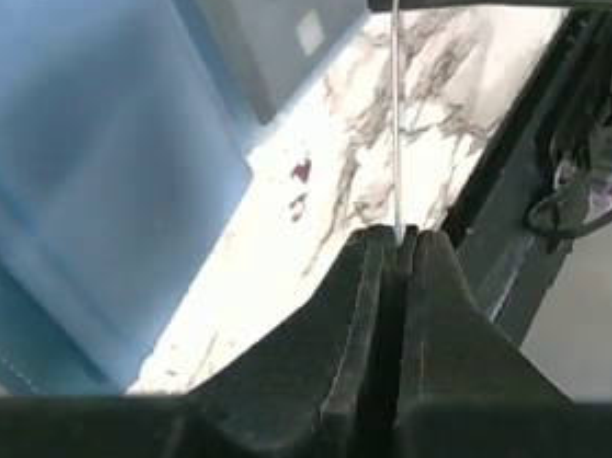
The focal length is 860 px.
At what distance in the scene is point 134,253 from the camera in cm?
18.4

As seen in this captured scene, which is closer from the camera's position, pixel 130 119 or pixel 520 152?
pixel 130 119

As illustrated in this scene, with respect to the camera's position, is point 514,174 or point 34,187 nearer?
point 34,187

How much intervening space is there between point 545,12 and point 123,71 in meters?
0.278

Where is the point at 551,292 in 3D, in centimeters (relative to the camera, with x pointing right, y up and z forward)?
(14.8, -3.9, 51.0)

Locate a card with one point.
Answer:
(395,110)

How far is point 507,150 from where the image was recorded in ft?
1.338

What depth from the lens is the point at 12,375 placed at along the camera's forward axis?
0.167 meters

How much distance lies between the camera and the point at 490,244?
40.9 cm

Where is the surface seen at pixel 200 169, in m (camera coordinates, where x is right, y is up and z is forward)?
(-0.023, 0.014, 0.201)

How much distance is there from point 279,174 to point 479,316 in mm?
157

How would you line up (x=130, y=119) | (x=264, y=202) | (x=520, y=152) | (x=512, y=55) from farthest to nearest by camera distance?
(x=520, y=152) → (x=512, y=55) → (x=264, y=202) → (x=130, y=119)

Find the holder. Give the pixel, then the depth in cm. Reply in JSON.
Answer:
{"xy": [62, 110], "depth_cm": 15.9}

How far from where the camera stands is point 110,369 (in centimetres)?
18.4

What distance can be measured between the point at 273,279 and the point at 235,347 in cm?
2.3

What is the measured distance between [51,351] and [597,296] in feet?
1.679

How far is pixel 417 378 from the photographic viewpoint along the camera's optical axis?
85mm

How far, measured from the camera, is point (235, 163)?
214mm

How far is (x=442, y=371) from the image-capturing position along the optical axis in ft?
0.283
